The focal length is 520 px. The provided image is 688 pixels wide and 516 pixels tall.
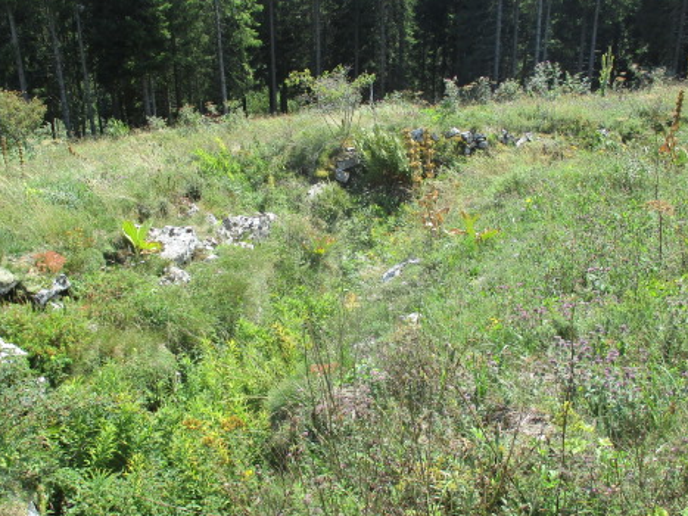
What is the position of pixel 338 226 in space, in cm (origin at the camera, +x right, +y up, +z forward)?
(-13, 60, 984)

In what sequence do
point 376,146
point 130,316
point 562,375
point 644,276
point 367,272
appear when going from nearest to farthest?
1. point 562,375
2. point 644,276
3. point 130,316
4. point 367,272
5. point 376,146

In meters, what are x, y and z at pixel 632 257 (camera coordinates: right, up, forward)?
(2.55, 0.01, 4.79)

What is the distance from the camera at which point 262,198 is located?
10.3 meters

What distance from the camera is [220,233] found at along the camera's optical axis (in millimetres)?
8515

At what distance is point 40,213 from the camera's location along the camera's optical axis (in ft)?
22.4

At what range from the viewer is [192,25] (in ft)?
76.0

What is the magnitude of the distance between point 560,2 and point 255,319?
34326 mm

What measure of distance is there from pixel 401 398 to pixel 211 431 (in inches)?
60.0

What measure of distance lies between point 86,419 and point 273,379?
1.60 metres

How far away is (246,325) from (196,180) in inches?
195

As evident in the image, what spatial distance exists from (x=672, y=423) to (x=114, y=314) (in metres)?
5.01

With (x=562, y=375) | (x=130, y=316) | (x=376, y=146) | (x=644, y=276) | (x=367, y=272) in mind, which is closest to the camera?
(x=562, y=375)

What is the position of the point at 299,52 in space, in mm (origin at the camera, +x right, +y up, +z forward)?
(-2848, 12961, 32483)

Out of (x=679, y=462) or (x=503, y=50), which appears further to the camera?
(x=503, y=50)

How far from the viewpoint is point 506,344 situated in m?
3.86

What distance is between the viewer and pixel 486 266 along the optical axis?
5.66 metres

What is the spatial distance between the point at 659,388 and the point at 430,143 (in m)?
8.57

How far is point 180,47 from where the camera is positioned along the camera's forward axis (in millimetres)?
23014

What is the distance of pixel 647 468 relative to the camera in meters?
2.46

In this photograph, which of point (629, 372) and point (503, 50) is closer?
point (629, 372)

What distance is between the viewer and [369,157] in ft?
36.5
